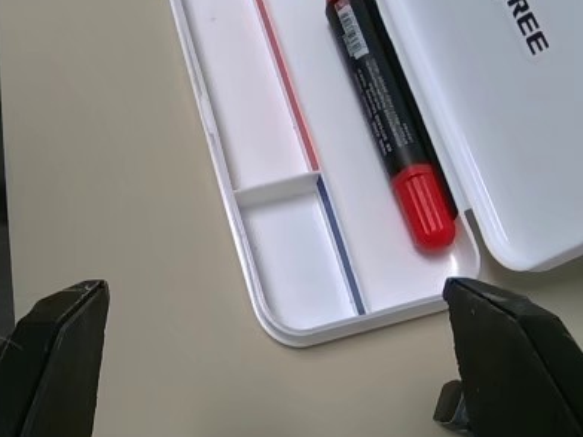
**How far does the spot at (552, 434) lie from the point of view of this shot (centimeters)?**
8.5 centimeters

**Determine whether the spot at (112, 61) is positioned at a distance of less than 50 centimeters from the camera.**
yes

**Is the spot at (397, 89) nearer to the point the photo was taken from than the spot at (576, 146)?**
no

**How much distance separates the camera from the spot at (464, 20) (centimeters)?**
24.2 centimeters

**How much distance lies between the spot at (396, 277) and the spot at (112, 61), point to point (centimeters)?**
15.6 centimeters

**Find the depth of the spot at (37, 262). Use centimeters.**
22.3 centimeters

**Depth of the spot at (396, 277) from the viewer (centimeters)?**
23.1 centimeters

